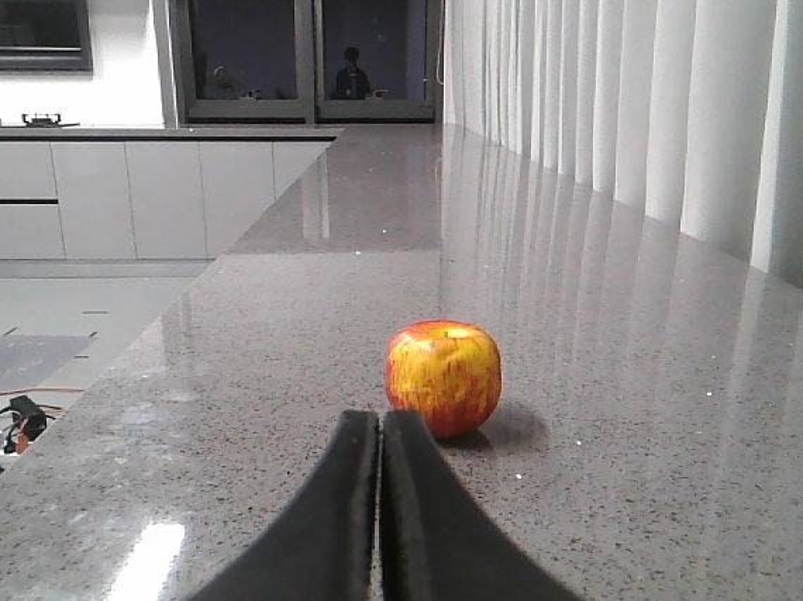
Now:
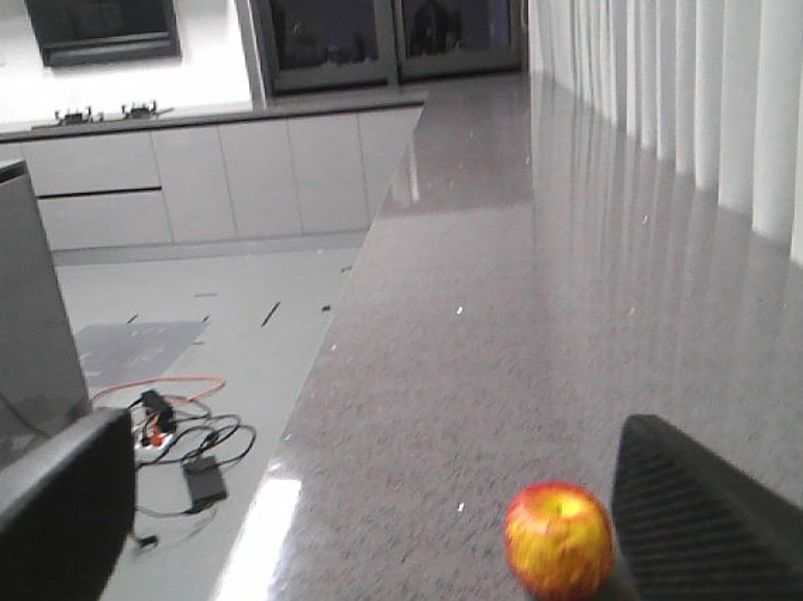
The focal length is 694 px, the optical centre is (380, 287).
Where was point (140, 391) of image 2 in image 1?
[9, 399]
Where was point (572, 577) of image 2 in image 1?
[457, 395]
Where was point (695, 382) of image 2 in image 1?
[588, 300]
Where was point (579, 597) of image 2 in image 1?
[464, 419]
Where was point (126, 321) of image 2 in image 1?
[2, 333]
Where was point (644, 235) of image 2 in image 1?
[544, 216]
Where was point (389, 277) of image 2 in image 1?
[289, 232]
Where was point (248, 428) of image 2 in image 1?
hidden
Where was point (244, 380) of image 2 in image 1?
hidden
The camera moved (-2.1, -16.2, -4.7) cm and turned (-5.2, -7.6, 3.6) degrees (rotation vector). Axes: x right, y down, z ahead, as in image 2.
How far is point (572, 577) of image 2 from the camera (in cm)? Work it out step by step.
In image 1: (457, 395)
Lens distortion: small
Without the rotation = (457, 395) rotated by (5.2, 7.6, -3.6) degrees = (556, 325)
Shift in y = 325 - 577 = -252 px
Pixels from centre = 325 - 287 = 38 px
Depth = (focal length × move down - pixels from centre × move ahead) / shift = (694 × (-16.2) - 38 × (-4.7)) / (-252) = (-11242.8 - (-178.6)) / (-252) = -11064.2 / (-252) = 43.9 cm
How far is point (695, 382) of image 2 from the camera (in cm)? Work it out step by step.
In image 1: (588, 300)
Lens distortion: small
Without the rotation = (588, 300) rotated by (5.2, 7.6, -3.6) degrees = (692, 219)
Shift in y = 219 - 382 = -163 px
Pixels from centre = 219 - 287 = -68 px
Depth = (focal length × move down - pixels from centre × move ahead) / shift = (694 × (-16.2) - (-68) × (-4.7)) / (-163) = (-11242.8 - 319.6) / (-163) = -11562.4 / (-163) = 70.9 cm
